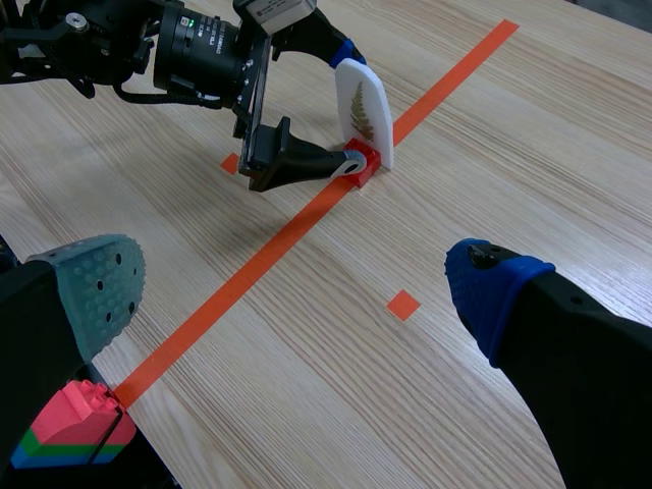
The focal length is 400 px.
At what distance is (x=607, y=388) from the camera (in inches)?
2.55

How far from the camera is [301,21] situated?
1.019 ft

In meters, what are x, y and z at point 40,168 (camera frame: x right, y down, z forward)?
(-0.318, -0.081, 0.428)

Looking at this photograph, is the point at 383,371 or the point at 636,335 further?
the point at 383,371

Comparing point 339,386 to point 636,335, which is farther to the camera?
point 339,386

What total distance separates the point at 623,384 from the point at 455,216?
303 mm

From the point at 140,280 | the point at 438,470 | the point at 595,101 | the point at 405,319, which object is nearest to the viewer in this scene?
the point at 140,280

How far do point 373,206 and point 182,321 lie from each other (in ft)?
0.643

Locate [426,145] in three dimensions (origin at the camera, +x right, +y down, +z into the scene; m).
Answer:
(0.092, -0.095, 0.389)

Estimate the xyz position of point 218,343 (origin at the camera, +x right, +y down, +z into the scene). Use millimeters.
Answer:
(-94, 84, 329)

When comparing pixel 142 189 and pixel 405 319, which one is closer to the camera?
pixel 405 319

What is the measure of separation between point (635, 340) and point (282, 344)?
0.286 metres

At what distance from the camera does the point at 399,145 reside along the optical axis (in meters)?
0.392

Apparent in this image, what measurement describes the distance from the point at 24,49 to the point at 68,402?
250mm

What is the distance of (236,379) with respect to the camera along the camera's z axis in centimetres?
31.6

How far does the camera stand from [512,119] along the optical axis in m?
0.391

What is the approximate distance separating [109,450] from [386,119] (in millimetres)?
348

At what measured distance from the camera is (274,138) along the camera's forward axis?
28.2 centimetres

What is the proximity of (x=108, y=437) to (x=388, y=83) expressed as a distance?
1.368 feet

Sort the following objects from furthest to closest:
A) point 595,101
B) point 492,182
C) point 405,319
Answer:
point 595,101 → point 492,182 → point 405,319

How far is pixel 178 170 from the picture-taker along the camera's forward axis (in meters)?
0.407

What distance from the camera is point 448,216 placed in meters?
0.355

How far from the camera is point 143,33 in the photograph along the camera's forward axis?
285mm
